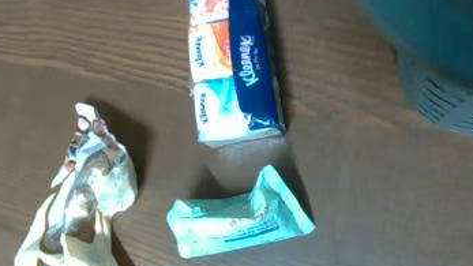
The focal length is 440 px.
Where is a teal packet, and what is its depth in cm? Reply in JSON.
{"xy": [261, 217], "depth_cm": 37.1}
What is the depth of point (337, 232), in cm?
39.9
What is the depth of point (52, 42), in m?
0.524
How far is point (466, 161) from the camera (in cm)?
37.6
